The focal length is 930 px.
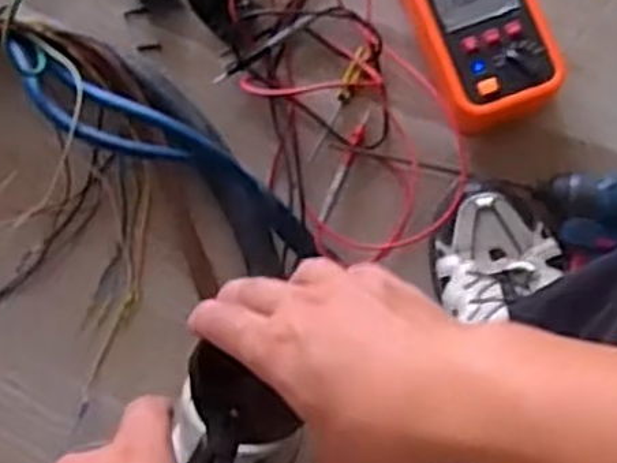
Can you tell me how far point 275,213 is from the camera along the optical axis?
0.80 meters

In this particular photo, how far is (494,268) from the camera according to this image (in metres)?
0.75

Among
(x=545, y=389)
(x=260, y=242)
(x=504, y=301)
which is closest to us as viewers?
(x=545, y=389)

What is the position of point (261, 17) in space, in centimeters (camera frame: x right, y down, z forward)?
(-4.3, -19.9, 85.9)

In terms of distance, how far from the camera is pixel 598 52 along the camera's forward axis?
850 mm

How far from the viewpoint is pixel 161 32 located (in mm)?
880

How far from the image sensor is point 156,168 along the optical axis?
0.82 metres

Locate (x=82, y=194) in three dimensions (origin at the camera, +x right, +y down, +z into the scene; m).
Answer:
(-0.200, -0.033, 0.840)

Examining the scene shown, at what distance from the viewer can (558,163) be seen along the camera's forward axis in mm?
811

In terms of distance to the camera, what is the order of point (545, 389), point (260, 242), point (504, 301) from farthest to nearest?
point (260, 242) > point (504, 301) > point (545, 389)

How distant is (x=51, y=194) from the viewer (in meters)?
0.83

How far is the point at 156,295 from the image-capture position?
2.741 feet

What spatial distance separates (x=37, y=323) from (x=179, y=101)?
232 mm

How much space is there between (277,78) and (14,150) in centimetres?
24.6

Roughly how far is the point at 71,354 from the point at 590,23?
0.56 meters

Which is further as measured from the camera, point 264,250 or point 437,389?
point 264,250

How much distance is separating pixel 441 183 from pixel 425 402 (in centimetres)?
49.1

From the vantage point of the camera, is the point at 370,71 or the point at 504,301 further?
the point at 370,71

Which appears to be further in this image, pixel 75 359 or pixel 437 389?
pixel 75 359

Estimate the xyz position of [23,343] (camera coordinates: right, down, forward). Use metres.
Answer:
(-0.250, 0.098, 0.841)

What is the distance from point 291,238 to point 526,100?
23.5cm

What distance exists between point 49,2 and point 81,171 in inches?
7.36

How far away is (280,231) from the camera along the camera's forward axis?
0.80 metres
